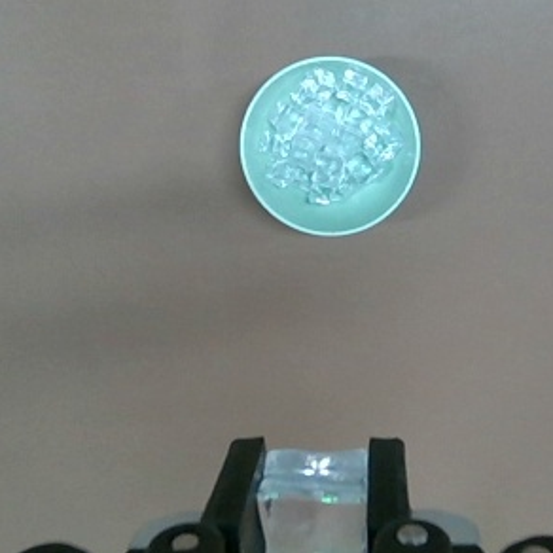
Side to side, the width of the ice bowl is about 13.7 centimeters.
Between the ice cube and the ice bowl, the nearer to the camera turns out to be the ice cube.
